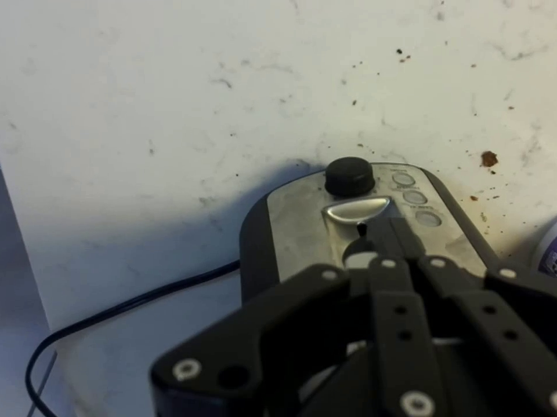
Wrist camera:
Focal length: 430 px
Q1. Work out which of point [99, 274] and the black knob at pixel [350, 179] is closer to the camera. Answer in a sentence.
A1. Checking point [99, 274] against the black knob at pixel [350, 179], the one with less depth is the black knob at pixel [350, 179].

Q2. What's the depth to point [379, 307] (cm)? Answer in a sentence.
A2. In camera coordinates, point [379, 307] has a depth of 9.8 cm.

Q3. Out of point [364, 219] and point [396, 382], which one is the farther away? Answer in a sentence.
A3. From the camera's viewpoint, the farther of point [364, 219] and point [396, 382] is point [364, 219].

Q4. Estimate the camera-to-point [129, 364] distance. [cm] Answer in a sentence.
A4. The distance from the camera to point [129, 364] is 37.3 cm.

